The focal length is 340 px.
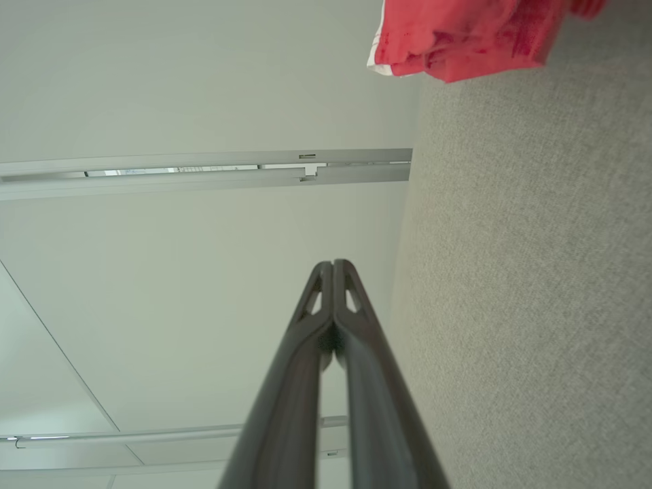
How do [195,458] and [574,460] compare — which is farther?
[195,458]

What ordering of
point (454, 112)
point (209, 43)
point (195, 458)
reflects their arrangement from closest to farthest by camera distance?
point (454, 112) → point (209, 43) → point (195, 458)

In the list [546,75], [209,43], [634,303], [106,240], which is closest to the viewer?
[634,303]

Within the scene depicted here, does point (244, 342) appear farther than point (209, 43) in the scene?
Yes

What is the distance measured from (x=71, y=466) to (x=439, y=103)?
170.3 centimetres

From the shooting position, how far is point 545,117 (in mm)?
168

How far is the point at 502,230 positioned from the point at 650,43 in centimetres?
11.3

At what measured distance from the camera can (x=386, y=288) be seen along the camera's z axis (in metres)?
0.855

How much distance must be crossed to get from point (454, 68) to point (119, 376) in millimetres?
1137

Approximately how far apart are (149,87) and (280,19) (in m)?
0.260

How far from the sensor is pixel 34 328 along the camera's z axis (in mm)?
832

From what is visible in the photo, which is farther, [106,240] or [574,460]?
[106,240]

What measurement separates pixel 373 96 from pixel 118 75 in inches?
17.88

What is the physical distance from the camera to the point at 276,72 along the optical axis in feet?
1.890

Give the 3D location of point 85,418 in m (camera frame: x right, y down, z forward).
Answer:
(-0.781, 0.564, 1.041)

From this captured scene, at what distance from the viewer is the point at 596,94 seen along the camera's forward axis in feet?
0.453

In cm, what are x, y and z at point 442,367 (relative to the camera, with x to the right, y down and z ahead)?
(10.7, 11.3, 30.7)

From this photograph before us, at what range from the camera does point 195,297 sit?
819mm

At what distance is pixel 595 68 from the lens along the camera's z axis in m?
0.138

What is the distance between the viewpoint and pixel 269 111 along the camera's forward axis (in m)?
0.609

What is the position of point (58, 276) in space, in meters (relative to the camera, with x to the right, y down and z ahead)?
(-0.635, 0.075, 0.765)

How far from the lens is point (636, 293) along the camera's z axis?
126mm

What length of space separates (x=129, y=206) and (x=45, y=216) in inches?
7.38
